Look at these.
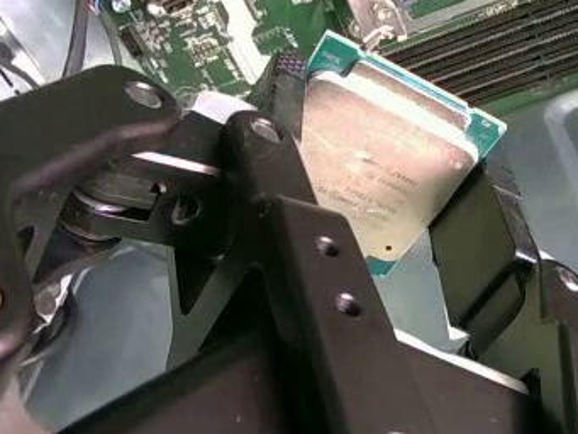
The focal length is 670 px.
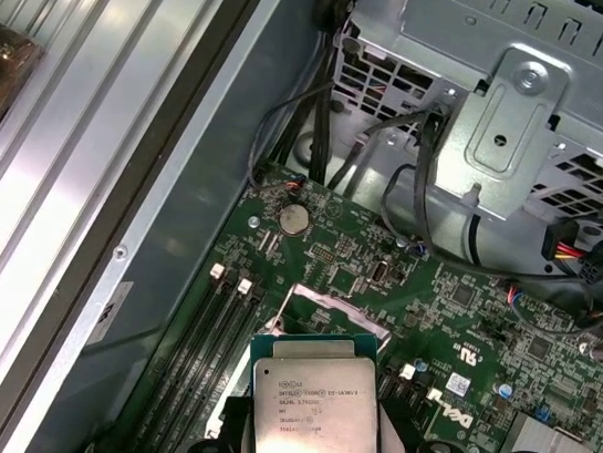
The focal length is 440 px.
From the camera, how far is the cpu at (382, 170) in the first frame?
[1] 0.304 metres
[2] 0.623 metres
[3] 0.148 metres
3

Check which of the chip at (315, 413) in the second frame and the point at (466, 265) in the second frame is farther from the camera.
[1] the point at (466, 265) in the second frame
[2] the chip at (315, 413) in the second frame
1

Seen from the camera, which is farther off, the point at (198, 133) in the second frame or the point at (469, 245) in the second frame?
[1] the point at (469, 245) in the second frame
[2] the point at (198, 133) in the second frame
1

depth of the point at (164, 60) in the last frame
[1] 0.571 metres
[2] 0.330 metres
2

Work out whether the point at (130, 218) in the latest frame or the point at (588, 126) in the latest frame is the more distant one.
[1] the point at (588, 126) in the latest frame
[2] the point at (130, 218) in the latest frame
1

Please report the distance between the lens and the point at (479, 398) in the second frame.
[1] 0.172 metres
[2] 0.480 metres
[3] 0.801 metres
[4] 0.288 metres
4

